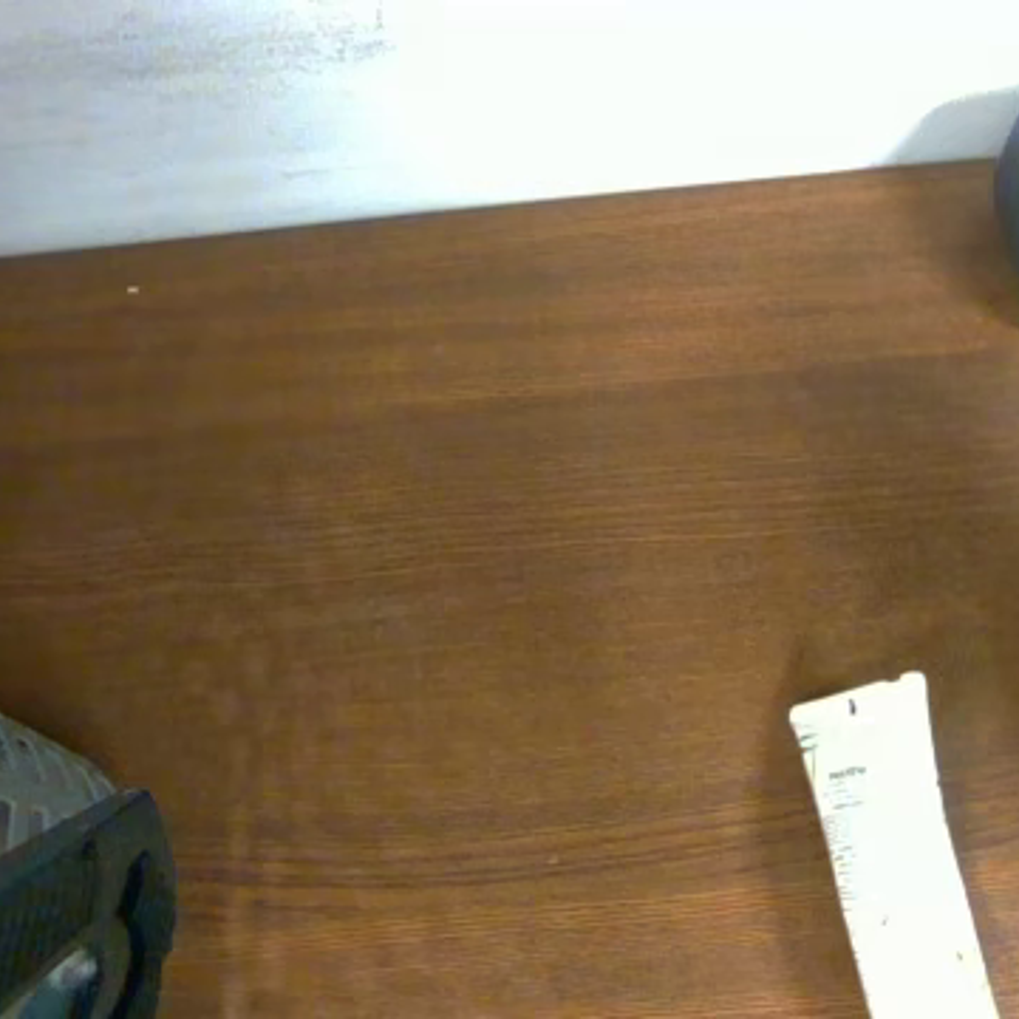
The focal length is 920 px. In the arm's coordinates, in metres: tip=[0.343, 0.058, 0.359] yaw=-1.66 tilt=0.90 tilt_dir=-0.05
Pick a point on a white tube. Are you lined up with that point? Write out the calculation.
White tube: at (861, 731)
Going straight down, the gripper lands at: (664, 920)
Gap right in the image ≈ 0.096 m
Gap up in the image ≈ 0.083 m
Image right, in the arm's axes = (cos(yaw), sin(yaw)) = (cos(-1.66), sin(-1.66)) = (-0.089, -0.996)
Image up, in the arm's axes = (-sin(yaw), cos(yaw)) = (0.996, -0.089)
Move = gap right × image right + gap up × image up = 0.096 × (-0.089, -0.996) + 0.083 × (0.996, -0.089) = (0.074, -0.103) m
Goal = tip + move = (0.343, 0.058) + (0.074, -0.103) = (0.417, -0.045) m
Length of the move = √(0.074² + (-0.103)²) = 0.127 m
Lined up (within 0.02 m)? 0.127 ≥ 0.02, so no
